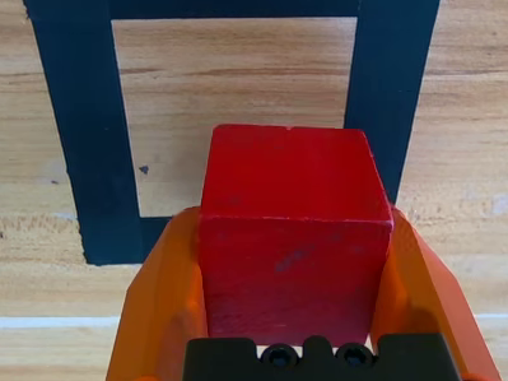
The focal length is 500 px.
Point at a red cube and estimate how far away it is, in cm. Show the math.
Pixel: (285, 235)
Edges: (198, 232), (388, 239)
Apparent size = sqrt((388 - 198)^2 + (239 - 232)^2) = 190 px
Real size ≈ 4.0 cm
Distance from the camera = focal length * real size / apparent size = 500 * 4.0 / 190 = 10.5 cm
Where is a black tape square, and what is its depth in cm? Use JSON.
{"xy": [82, 112], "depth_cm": 14.0}
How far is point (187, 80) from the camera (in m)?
0.135
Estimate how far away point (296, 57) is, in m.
0.132
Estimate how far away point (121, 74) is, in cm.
13.4
